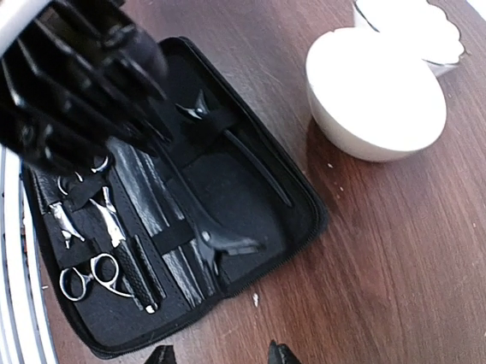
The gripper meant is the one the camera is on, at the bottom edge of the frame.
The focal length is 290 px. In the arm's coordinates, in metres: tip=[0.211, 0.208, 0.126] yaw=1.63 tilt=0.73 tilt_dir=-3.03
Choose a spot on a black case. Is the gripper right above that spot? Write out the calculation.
Black case: at (240, 198)
Where the gripper would land: (230, 325)
Gap right in the image ~ 0.010 m
Gap up in the image ~ 0.091 m
Image right, in the arm's axes = (cos(yaw), sin(yaw)) = (cos(1.63), sin(1.63)) = (-0.059, 0.998)
Image up, in the arm's axes = (-sin(yaw), cos(yaw)) = (-0.998, -0.059)
Move = gap right * image right + gap up * image up = 0.010 * (-0.059, 0.998) + 0.091 * (-0.998, -0.059) = (-0.091, 0.005) m
Target = tip + move = (0.211, 0.208) + (-0.091, 0.005) = (0.120, 0.213) m
Distance to move = sqrt((-0.091)**2 + 0.005**2) = 0.091 m
Lined up (within 0.02 m)? 0.091 >= 0.02, so no
